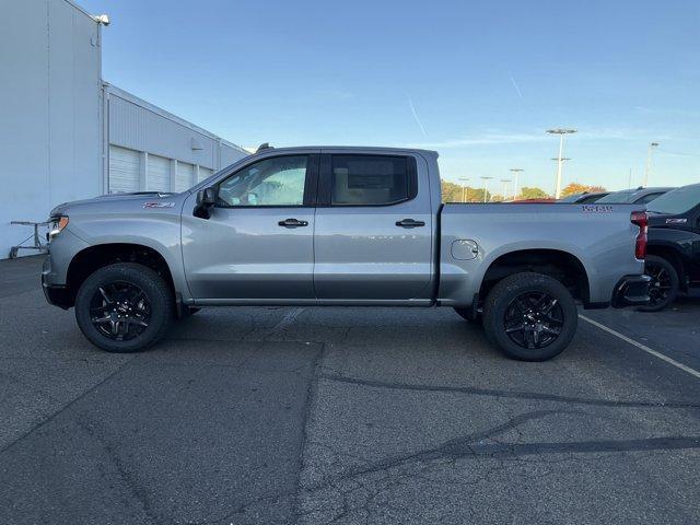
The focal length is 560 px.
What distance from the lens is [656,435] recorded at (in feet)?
12.8

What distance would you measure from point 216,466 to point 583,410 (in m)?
2.79

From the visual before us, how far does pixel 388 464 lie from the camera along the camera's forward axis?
11.2ft

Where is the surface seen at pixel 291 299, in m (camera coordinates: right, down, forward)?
(-0.59, 0.37, 5.65)

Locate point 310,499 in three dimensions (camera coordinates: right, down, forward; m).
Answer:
(-0.21, 1.27, 3.01)

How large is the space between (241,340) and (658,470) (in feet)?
13.9

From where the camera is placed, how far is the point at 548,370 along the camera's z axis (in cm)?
539

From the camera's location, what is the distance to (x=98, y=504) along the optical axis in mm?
2924

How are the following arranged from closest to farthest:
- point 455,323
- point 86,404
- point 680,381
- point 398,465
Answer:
point 398,465, point 86,404, point 680,381, point 455,323

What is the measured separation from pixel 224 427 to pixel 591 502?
7.71 ft

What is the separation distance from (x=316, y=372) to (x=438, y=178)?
2259 millimetres

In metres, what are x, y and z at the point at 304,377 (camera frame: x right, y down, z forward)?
(-0.40, 1.03, 4.99)

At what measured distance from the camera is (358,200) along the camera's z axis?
5.60m

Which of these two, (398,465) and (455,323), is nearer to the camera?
(398,465)

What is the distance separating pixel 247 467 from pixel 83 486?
896 mm

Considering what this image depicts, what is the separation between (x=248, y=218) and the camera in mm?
5492

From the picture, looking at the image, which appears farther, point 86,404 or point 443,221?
point 443,221

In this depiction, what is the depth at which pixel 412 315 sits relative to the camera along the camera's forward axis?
7.79m

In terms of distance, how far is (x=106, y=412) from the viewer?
4.12m

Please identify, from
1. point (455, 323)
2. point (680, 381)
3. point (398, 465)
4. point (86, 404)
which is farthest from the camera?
point (455, 323)

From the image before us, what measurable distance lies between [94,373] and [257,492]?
2.65m

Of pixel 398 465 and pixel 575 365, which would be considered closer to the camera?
pixel 398 465

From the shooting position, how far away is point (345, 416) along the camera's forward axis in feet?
13.6
